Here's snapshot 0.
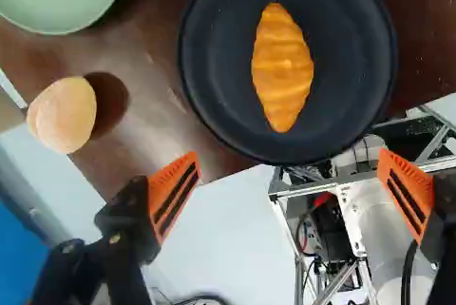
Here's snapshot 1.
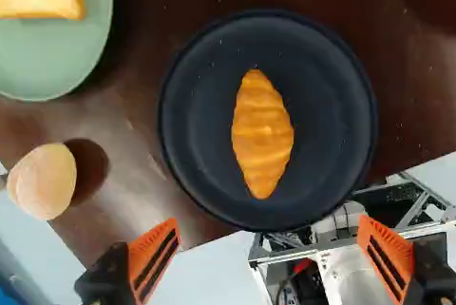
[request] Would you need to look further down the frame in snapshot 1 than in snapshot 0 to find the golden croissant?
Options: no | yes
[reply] yes
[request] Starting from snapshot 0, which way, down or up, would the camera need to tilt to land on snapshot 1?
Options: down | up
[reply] up
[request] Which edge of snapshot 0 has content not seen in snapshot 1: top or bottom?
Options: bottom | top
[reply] bottom
